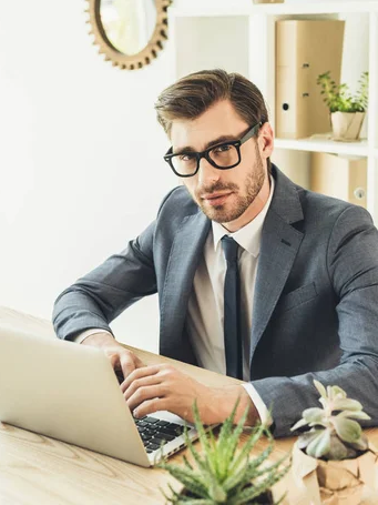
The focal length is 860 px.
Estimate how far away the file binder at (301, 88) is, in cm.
261.9
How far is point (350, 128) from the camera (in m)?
2.529
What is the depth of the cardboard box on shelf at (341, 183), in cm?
255.1
